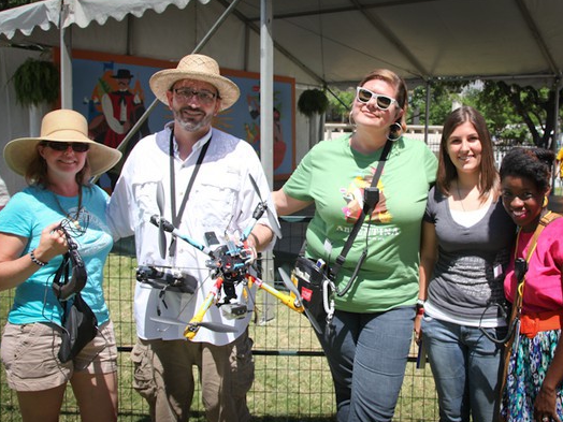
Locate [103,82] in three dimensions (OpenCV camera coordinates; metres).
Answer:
(-3.14, -2.27, 10.53)

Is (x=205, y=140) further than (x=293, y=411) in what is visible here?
No

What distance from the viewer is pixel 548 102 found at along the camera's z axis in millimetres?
16754

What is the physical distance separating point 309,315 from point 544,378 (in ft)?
3.11

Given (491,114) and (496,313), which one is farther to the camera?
(491,114)

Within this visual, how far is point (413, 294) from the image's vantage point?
2604 millimetres

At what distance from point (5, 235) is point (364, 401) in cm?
163

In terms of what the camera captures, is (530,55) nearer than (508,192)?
No

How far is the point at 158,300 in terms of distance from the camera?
8.35 ft

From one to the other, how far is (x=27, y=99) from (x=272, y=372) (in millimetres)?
7040

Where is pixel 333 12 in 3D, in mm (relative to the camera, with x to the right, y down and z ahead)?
(961, -3657, 10869)

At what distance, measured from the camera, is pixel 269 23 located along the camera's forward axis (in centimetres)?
567

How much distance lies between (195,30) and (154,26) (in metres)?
0.80

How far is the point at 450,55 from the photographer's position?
509 inches

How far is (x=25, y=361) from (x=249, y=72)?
1093 cm

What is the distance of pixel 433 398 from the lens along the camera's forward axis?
3.98 meters

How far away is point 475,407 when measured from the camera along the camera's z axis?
8.11 feet

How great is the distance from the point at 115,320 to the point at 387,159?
386 cm

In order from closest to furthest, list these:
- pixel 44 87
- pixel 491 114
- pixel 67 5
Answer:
pixel 67 5, pixel 44 87, pixel 491 114

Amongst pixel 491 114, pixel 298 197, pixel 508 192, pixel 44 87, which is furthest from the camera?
pixel 491 114

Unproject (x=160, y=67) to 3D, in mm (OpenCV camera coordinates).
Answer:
(-2274, -2712, 11209)

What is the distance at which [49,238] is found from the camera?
2300 millimetres

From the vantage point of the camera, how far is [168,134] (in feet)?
8.74
